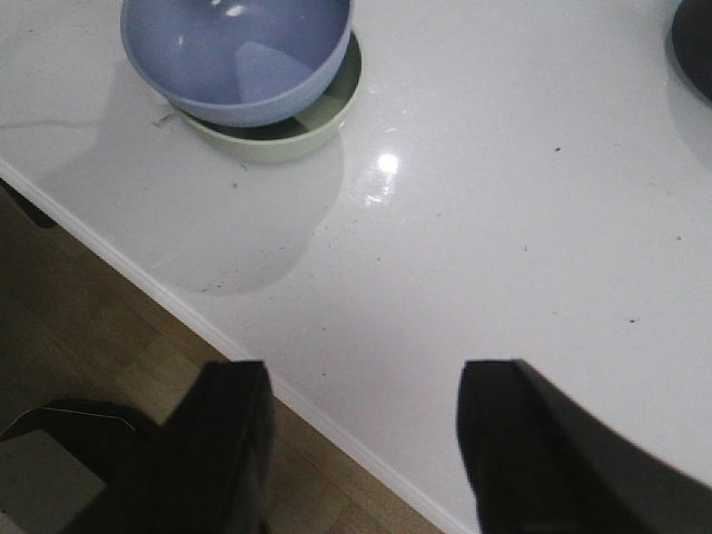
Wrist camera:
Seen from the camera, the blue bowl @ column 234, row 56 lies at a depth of 39.5 cm.
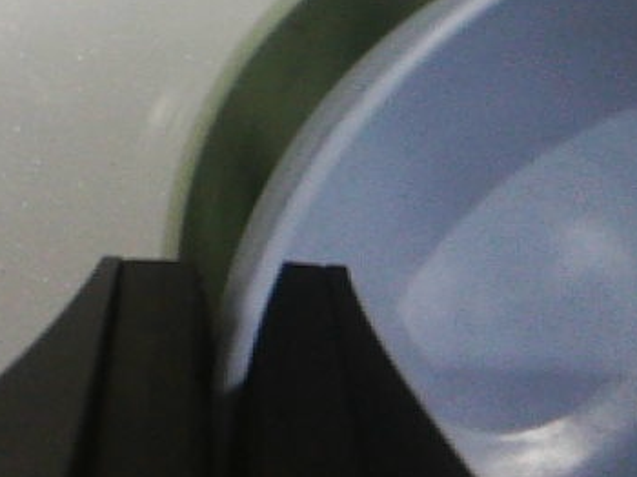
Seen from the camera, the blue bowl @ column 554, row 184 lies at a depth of 16.0 cm.
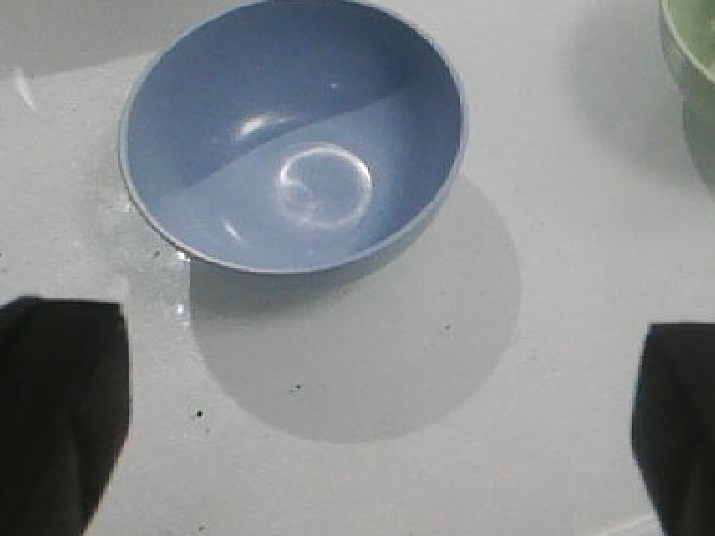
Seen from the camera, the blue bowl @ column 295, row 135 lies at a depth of 41.0 cm.
